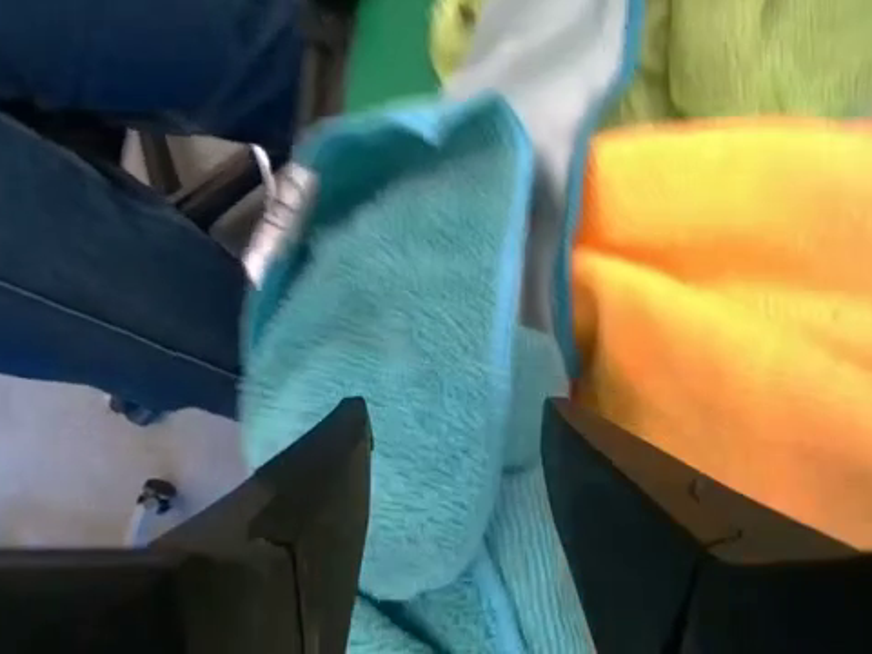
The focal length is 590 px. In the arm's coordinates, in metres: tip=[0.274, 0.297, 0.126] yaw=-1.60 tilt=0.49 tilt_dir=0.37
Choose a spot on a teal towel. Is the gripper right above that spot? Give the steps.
Teal towel: at (393, 346)
Spot straight below the gripper: (482, 420)
Offset right in the picture: about -0.025 m
Offset up in the picture: about 0.018 m
Picture right, in the arm's axes = (cos(yaw), sin(yaw)) = (cos(-1.60), sin(-1.60)) = (-0.029, -1.000)
Picture up, in the arm's axes = (-sin(yaw), cos(yaw)) = (1.000, -0.029)
Move = offset right * picture right + offset up * picture up = -0.025 * (-0.029, -1.000) + 0.018 * (1.000, -0.029) = (0.019, 0.024) m
Goal = tip + move = (0.274, 0.297) + (0.019, 0.024) = (0.293, 0.321) m
Distance to move = sqrt(0.019^2 + 0.024^2) = 0.031 m
Lined up (within 0.02 m)? 0.031 >= 0.02, so no
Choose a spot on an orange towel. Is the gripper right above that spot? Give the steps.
Orange towel: at (791, 309)
Spot straight below the gripper: (482, 420)
Offset right in the picture: about 0.072 m
Offset up in the picture: about 0.026 m
Picture right, in the arm's axes = (cos(yaw), sin(yaw)) = (cos(-1.60), sin(-1.60)) = (-0.029, -1.000)
Picture up, in the arm's axes = (-sin(yaw), cos(yaw)) = (1.000, -0.029)
Move = offset right * picture right + offset up * picture up = 0.072 * (-0.029, -1.000) + 0.026 * (1.000, -0.029) = (0.024, -0.073) m
Goal = tip + move = (0.274, 0.297) + (0.024, -0.073) = (0.298, 0.224) m
Distance to move = sqrt(0.024^2 + (-0.073)^2) = 0.077 m
Lined up (within 0.02 m)? 0.077 >= 0.02, so no
